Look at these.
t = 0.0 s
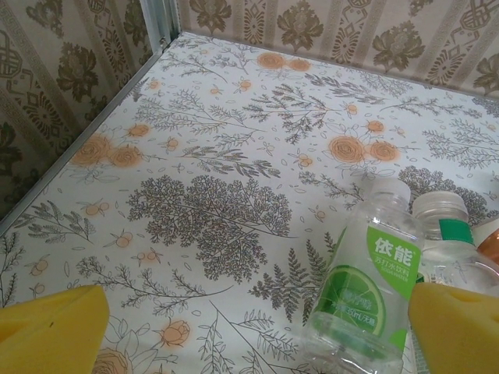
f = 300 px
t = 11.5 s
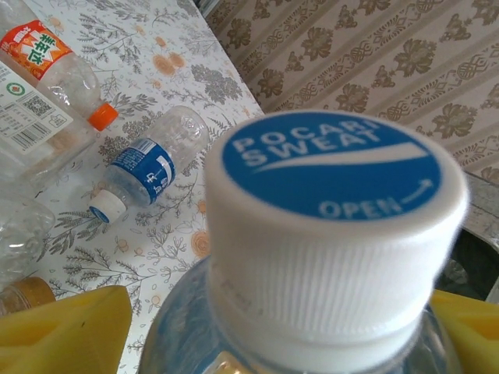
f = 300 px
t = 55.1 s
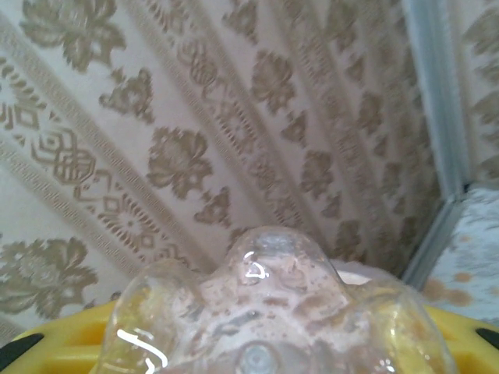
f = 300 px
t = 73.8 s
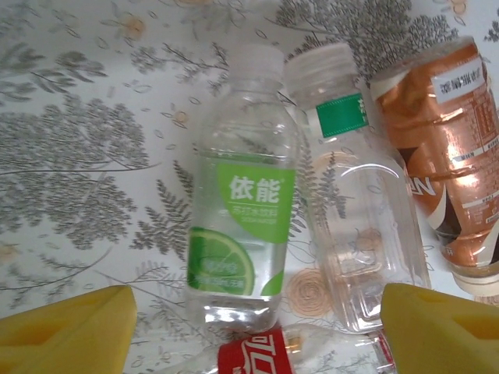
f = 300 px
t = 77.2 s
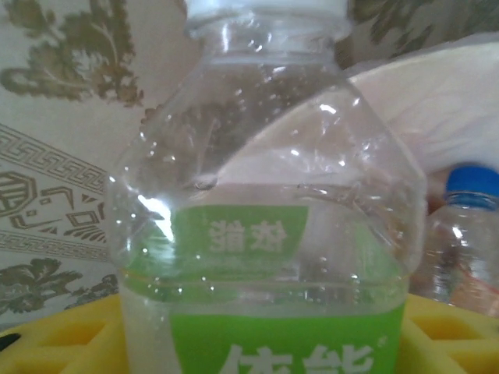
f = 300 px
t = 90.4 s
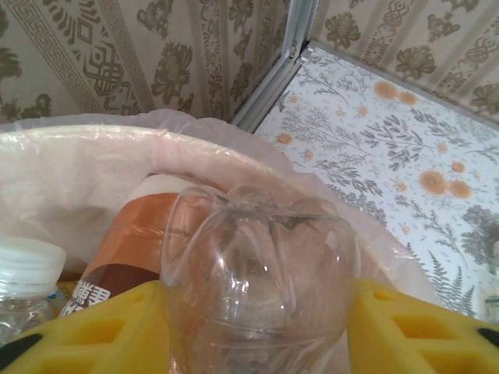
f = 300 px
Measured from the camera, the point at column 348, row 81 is 53.1 cm away.
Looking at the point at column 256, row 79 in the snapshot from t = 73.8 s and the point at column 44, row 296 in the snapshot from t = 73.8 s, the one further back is the point at column 44, row 296 in the snapshot from t = 73.8 s.
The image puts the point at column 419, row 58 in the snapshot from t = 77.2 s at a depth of 12.4 cm.
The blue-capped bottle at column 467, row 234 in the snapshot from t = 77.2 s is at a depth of 18.5 cm.
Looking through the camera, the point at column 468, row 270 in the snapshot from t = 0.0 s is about 21.9 cm away.
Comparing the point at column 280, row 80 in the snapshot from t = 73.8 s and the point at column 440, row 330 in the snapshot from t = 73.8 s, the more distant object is the point at column 280, row 80 in the snapshot from t = 73.8 s.
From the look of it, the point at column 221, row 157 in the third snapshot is 31.2 cm from the camera.
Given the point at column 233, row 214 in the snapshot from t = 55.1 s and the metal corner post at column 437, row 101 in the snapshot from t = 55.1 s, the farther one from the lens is the metal corner post at column 437, row 101 in the snapshot from t = 55.1 s.
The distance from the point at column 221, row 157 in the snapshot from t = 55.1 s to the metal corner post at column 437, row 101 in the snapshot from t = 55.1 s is 45.8 cm.
